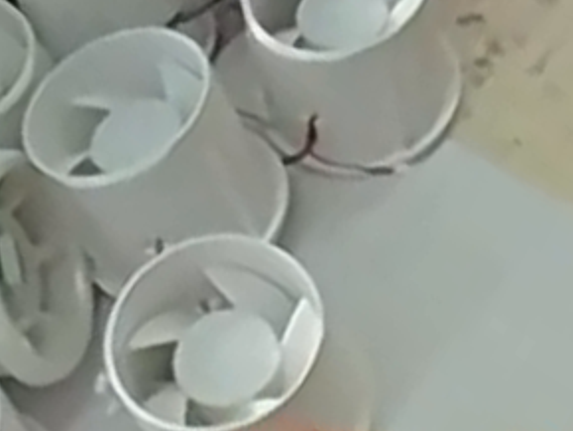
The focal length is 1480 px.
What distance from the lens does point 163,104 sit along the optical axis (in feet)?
1.25

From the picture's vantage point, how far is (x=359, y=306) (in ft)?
1.25

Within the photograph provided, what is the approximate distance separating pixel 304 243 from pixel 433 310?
0.04 meters

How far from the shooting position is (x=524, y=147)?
41.3 centimetres

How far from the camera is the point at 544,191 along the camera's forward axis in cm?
40.3

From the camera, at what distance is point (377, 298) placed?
0.38 metres

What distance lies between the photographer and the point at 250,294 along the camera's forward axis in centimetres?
35.4

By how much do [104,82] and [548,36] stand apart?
13.5cm

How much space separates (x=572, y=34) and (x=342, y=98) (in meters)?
0.09

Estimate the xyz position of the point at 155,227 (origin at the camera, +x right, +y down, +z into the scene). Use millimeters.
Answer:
(-33, 3, 375)

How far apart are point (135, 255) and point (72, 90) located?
1.85 inches

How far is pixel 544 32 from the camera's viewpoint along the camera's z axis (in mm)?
436

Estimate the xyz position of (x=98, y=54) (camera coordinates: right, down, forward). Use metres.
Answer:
(-0.049, -0.042, 0.388)

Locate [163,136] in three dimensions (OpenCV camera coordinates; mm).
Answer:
(-31, -20, 380)

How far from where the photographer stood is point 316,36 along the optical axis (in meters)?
0.40

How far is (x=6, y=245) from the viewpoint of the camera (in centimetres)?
37.6
